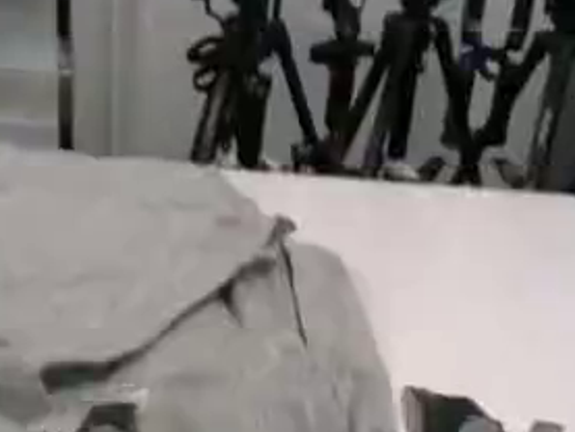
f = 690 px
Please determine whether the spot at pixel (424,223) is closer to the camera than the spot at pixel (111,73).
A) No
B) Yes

B

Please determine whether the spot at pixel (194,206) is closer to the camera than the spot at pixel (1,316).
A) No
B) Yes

A

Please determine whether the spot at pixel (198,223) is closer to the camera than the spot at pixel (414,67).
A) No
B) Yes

B

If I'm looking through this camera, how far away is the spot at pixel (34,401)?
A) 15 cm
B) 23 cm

B

